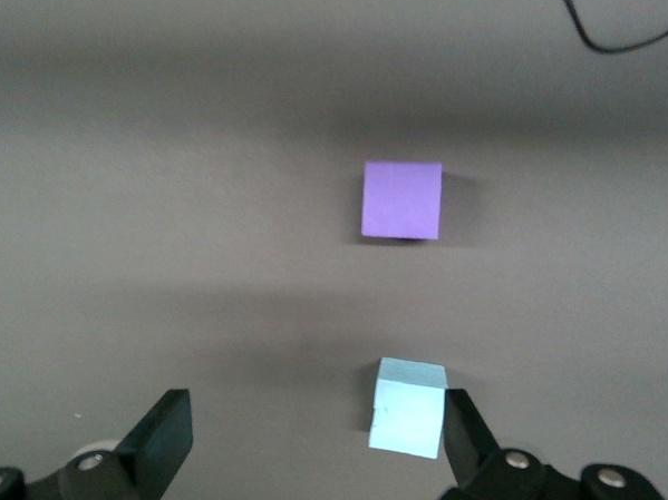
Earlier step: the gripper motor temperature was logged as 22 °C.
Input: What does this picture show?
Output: A purple block and a light blue block sit on a plain grey surface, with black gripper fingers at the bottom and a dark cable in the top right corner.
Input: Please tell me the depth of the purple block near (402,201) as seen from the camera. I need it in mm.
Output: 340 mm
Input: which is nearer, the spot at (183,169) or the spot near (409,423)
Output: The spot near (409,423)
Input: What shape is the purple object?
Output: It is shaped like a cube.
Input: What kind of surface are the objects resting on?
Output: A plain grey surface
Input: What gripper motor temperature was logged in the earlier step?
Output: 22 °C
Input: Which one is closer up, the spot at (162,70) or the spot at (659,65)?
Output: The spot at (659,65)
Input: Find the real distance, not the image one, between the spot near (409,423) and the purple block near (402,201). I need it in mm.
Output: 185 mm
